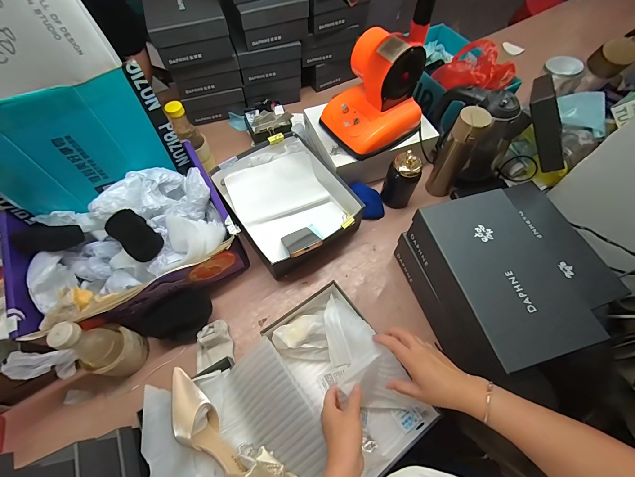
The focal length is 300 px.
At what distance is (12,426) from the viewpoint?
1.860ft

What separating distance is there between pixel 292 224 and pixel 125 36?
836 millimetres

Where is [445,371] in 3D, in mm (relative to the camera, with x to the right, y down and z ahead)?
(185, 192, 427)

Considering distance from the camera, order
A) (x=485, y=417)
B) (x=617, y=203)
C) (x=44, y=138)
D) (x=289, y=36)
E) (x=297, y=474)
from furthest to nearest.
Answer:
(x=289, y=36) > (x=617, y=203) > (x=44, y=138) > (x=297, y=474) > (x=485, y=417)

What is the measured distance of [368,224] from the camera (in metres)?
0.77

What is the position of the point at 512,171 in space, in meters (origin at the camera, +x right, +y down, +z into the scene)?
(0.534, -0.182, 0.812)

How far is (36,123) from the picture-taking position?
1.705 feet

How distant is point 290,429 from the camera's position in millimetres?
496

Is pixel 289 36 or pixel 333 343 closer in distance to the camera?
pixel 333 343

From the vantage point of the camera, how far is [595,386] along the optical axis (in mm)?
772

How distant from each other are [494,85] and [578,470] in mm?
847

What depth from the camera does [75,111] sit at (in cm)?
53.1

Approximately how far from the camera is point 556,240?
626 millimetres

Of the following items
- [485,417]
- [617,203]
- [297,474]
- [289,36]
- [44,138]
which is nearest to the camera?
[485,417]

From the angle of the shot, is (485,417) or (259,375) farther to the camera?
(259,375)

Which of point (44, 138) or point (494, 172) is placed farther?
point (494, 172)

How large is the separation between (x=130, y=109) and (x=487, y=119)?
71.4cm

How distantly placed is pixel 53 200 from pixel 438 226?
81.1cm

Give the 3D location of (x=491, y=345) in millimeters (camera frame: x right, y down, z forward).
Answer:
(261, 160, 445)

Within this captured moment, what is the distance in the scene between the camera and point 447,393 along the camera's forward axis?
1.370 feet

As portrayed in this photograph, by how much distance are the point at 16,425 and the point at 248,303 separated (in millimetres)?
479

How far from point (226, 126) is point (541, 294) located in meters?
0.93

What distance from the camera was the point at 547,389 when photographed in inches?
34.51
